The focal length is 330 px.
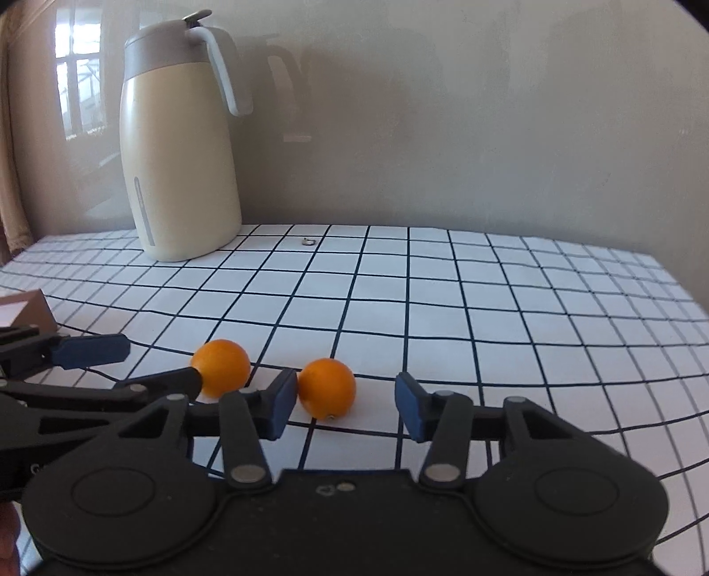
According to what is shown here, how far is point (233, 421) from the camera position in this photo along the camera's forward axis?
0.075 meters

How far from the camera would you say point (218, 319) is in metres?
0.250

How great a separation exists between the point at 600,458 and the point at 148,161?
38.0cm

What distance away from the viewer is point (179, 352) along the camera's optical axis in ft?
0.713

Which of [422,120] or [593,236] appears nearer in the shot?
[422,120]

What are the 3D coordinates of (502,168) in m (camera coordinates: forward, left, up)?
(0.343, -0.186, 0.159)

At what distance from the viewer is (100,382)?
0.618ft

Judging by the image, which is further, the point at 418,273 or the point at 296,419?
the point at 418,273

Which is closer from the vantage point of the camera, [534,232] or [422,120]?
[422,120]

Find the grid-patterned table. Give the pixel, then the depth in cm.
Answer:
(509, 301), 25.5 cm

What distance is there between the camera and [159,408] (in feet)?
0.250

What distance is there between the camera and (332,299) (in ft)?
0.872

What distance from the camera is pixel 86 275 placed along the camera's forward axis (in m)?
0.326

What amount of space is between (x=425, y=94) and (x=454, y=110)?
0.038 m

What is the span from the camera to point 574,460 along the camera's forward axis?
0.052m

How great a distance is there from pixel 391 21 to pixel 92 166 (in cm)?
53.0

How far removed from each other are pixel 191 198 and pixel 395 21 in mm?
301

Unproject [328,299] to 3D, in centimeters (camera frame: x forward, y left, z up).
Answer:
(26.8, 1.6, 0.1)
